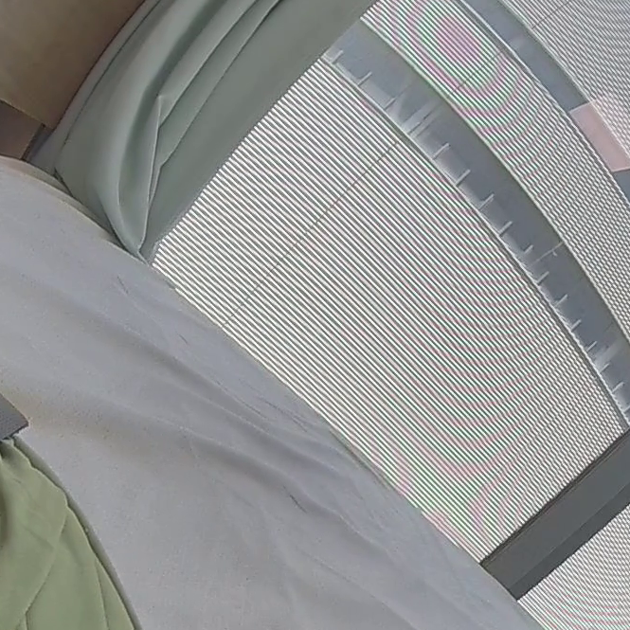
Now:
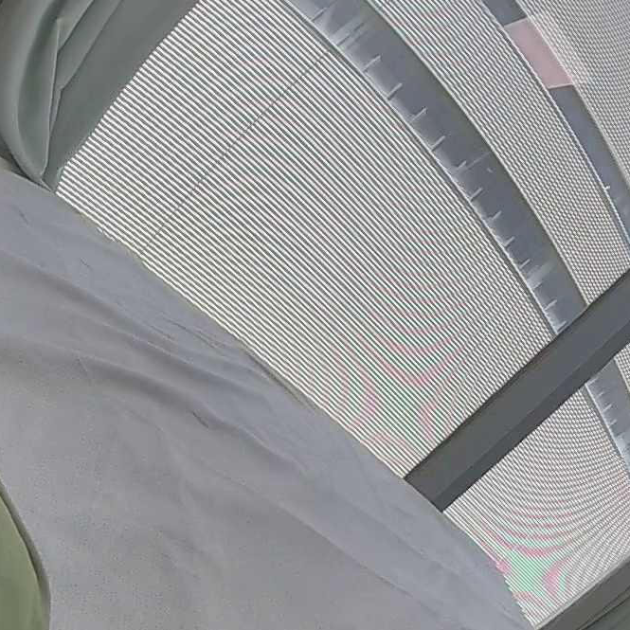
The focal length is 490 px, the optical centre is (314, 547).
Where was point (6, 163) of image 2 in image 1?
[105, 233]
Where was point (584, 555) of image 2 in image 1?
out of view
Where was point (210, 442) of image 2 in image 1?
[306, 529]
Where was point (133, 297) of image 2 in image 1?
[224, 375]
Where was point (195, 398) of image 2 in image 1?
[288, 482]
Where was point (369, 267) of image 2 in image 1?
[447, 354]
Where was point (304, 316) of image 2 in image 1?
[382, 402]
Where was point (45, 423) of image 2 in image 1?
[150, 503]
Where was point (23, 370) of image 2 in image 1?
[128, 445]
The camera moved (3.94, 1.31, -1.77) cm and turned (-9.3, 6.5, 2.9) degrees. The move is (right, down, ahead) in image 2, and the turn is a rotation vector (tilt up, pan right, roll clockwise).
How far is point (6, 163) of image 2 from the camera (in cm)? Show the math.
In image 1: (105, 233)
Lens distortion: too large to triangulate
Estimated depth ≈ 61.9 cm
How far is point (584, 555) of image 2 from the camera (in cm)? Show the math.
In image 1: out of view, so can't triangulate
Estimated depth ≈ 178.9 cm
